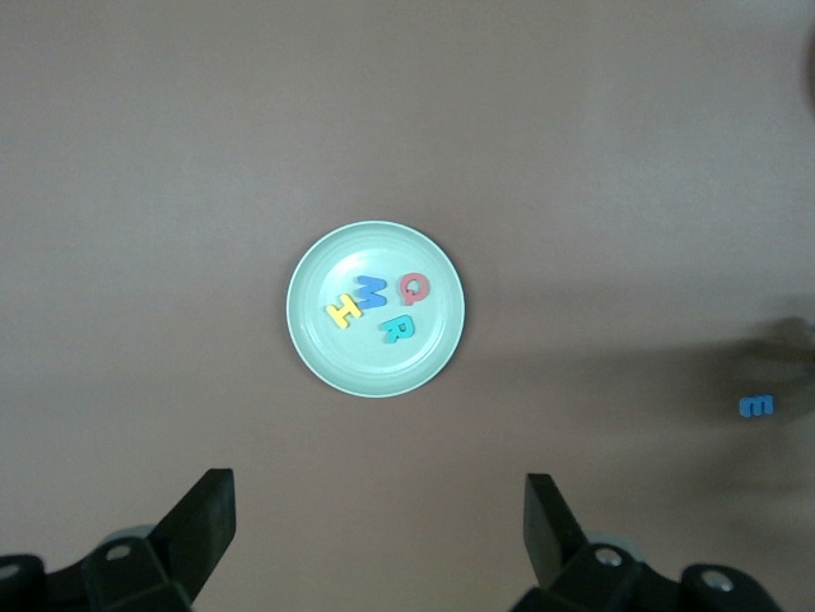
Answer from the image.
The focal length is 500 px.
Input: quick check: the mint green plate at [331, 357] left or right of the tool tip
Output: left
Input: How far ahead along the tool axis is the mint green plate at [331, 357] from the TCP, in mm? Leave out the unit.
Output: 410
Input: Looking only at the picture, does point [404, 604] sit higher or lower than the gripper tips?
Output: lower
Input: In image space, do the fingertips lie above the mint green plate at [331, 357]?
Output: no
